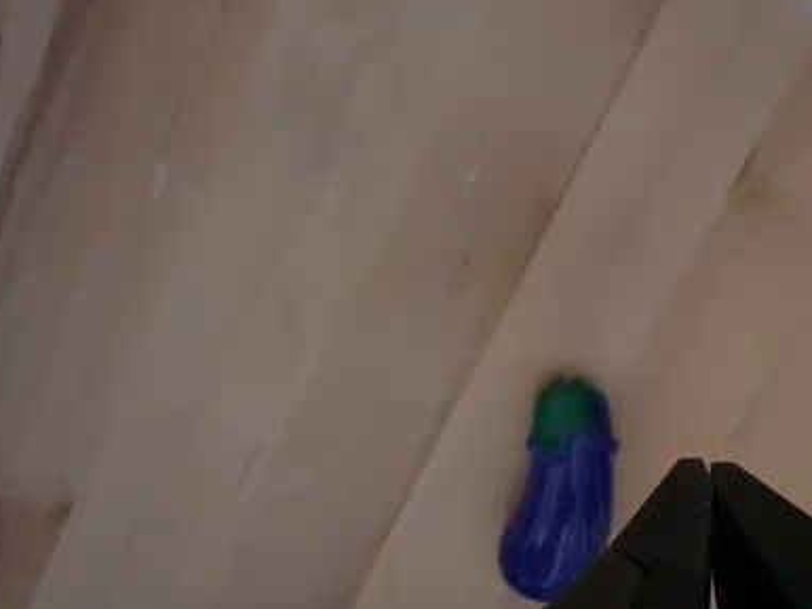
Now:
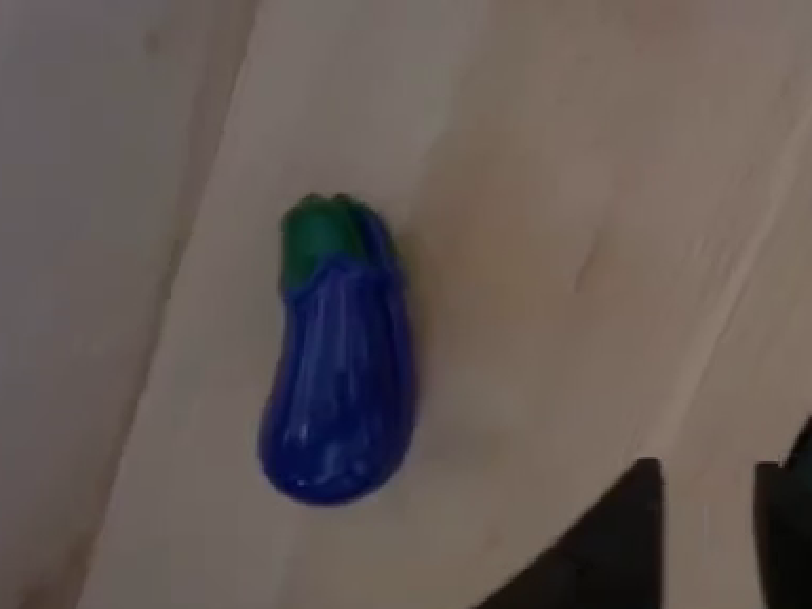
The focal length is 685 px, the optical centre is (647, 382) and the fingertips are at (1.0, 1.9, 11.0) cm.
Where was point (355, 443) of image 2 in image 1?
[572, 558]
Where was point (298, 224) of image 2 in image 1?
[546, 399]
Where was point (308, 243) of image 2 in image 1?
[554, 415]
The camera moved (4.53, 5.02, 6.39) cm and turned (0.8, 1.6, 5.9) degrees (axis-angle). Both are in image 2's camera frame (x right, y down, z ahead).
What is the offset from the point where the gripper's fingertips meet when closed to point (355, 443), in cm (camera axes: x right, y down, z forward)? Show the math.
In image 1: (572, 558)
Lens distortion: small
Without the rotation = (572, 558) rotated by (-0.8, -1.6, -5.9) degrees = (571, 577)
Parallax in x = 571 − 355 = 216 px
Pixels from centre = 571 − 647 = -76 px
Depth = (focal length × move right − pixels from centre × move ahead) / parallax = (685 × 4.53 − (-76) × 6.39) / 216 = (3103.05 − (-485.64)) / 216 = 3588.69 / 216 = 16.6 cm
Right of the camera = (x − centre x) × depth / focal length = (355 − 647) × 16.6 / 685 = -7.1 cm
Down from the camera = (y − centre y) × depth / focal length = (443 − 382) × 16.6 / 685 = 1.5 cm
From the fingertips = (right, down, depth) − fingertips = (-7.1, 1.5, 16.6) − (1.0, 1.9, 11.0) = (-8.1, -0.4, 5.6) cm
Between the fingers? no
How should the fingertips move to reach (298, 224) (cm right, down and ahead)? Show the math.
In image 1: (546, 399)
Lens distortion: small
Without the rotation = (546, 399) rotated by (-0.8, -1.6, -5.9) degrees = (529, 420)
Parallax in x = 529 − 298 = 231 px
Pixels from centre = 529 − 647 = -118 px
Depth = (focal length × move right − pixels from centre × move ahead) / parallax = (685 × 4.53 − (-118) × 6.39) / 231 = (3103.05 − (-754.02)) / 231 = 3857.07 / 231 = 16.7 cm
Right of the camera = (x − centre x) × depth / focal length = (298 − 647) × 16.7 / 685 = -8.5 cm
Down from the camera = (y − centre y) × depth / focal length = (224 − 382) × 16.7 / 685 = -3.9 cm
From the fingertips = (right, down, depth) − fingertips = (-8.5, -3.9, 16.7) − (1.0, 1.9, 11.0) = (-9.5, -5.8, 5.7) cm
Between the fingers? no
